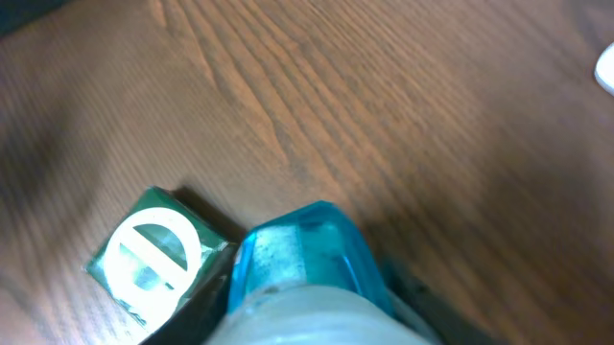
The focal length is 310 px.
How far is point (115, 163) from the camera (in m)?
0.225
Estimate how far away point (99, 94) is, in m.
0.242
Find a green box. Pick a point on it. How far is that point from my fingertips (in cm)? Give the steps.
Where the fingertips would meet: pixel (303, 285), depth ~ 9.5 cm
Green box: pixel (150, 266), depth ~ 17.7 cm
Ahead = object depth - fingertip depth = 17.7 - 9.5 = 8.2 cm
Right of the fingertips ~ -8.8 cm
Down from the fingertips ~ 2.0 cm
Distance = sqrt(ahead**2 + right**2 + down**2) = sqrt(8.2**2 + (-8.8)**2 + 2.0**2) = 12.2 cm
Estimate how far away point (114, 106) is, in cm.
23.8
